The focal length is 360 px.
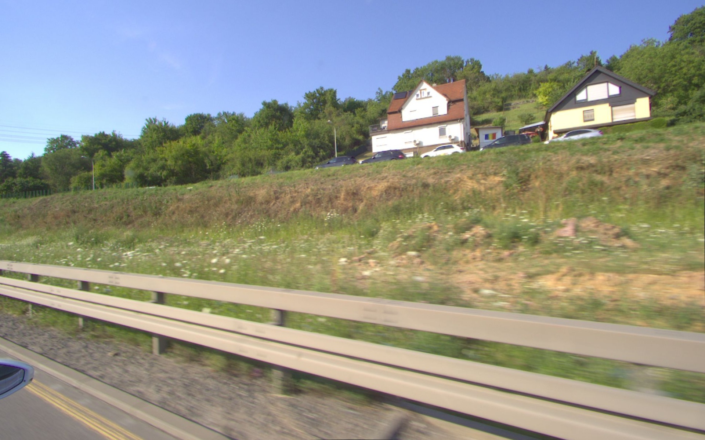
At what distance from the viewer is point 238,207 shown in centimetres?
2826

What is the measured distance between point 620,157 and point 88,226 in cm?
3972

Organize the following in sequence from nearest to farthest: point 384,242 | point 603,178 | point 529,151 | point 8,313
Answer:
1. point 8,313
2. point 384,242
3. point 603,178
4. point 529,151

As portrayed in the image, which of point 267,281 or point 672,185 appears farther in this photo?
point 672,185

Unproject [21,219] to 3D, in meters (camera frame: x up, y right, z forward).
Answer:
(0.74, -36.48, 39.69)

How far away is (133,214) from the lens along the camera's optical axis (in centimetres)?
3182

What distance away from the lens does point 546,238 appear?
32.0ft

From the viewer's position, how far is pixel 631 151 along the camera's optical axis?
20.7 metres

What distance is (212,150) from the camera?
64704mm

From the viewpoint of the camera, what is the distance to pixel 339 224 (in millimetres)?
22163

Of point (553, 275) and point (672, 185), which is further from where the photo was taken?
point (672, 185)

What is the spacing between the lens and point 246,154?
58.4 meters

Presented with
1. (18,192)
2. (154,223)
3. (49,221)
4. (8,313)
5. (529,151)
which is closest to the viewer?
(8,313)

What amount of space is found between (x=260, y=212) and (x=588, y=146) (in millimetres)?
23178

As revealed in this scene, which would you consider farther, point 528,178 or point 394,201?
point 394,201

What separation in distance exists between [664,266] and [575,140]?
2539 centimetres

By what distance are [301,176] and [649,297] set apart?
29278 millimetres

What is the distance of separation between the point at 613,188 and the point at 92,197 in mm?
46824

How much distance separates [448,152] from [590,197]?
1617 centimetres

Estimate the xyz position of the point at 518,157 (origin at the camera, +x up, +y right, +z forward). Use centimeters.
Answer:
(449, 1113, 2427)

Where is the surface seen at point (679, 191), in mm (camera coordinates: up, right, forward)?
(1459, 14108, 15554)

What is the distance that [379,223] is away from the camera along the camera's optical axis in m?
21.2

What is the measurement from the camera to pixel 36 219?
37.4 meters
